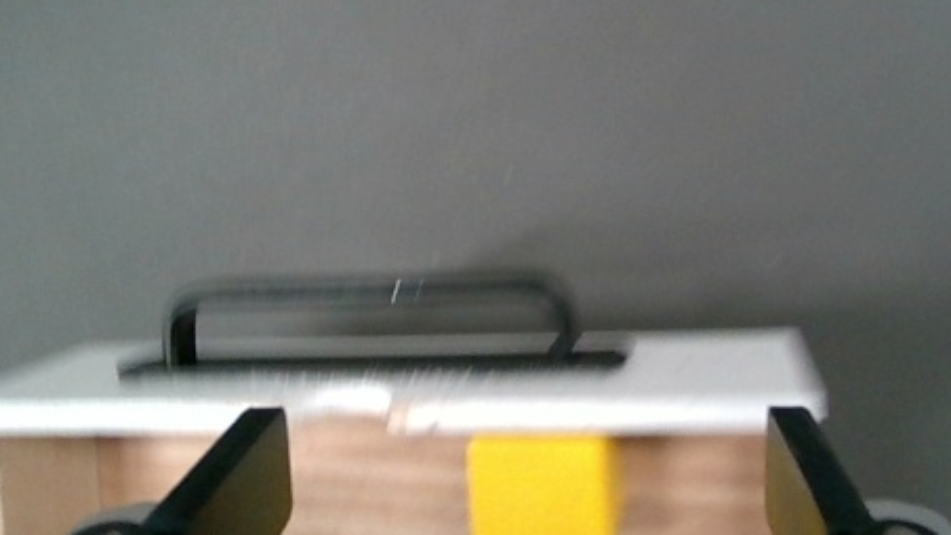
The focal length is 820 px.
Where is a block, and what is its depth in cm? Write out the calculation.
Pixel: (518, 496)
Endpoints: (468, 504), (619, 504)
Size in pixels = 619 − 468 = 151 px
True size ≈ 5.6 cm
Distance = focal length × true size / size in pixels = 820 × 5.6 / 151 = 30.4 cm
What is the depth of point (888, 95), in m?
0.41
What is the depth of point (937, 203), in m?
0.41
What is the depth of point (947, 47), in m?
0.41
